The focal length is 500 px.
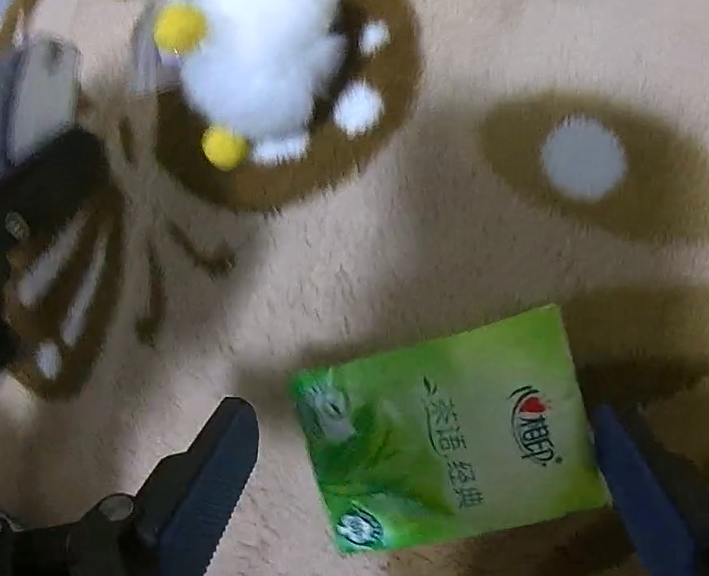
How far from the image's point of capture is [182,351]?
0.615 feet

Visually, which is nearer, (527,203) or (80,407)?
(527,203)

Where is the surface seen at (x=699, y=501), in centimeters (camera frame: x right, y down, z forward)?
(5.7, 3.8, 6.5)

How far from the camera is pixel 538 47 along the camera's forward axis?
5.94 inches

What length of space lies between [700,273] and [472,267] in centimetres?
7.2

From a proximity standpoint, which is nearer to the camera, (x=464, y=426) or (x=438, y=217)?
(x=464, y=426)

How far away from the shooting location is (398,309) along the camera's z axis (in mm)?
157

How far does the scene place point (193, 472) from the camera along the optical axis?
8.8 centimetres

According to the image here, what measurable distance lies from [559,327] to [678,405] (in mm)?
54

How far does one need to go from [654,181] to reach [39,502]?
0.318 meters

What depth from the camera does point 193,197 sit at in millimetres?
193

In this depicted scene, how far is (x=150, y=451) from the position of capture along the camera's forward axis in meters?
0.189

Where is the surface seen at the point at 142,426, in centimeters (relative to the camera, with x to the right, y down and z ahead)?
(-9.0, 5.7, 19.2)

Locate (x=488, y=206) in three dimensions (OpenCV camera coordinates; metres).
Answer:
(0.041, -0.025, 0.151)

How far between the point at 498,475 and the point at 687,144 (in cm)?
11.7

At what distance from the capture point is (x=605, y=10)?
144 millimetres

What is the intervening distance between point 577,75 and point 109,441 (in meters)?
0.236

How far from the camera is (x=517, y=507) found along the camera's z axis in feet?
0.370

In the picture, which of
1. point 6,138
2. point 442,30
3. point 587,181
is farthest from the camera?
point 442,30

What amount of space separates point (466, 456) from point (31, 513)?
253mm

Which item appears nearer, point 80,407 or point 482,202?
point 482,202

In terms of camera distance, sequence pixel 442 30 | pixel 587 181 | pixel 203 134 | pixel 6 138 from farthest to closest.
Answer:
pixel 203 134 > pixel 442 30 > pixel 587 181 > pixel 6 138

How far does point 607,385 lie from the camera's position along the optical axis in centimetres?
13.2
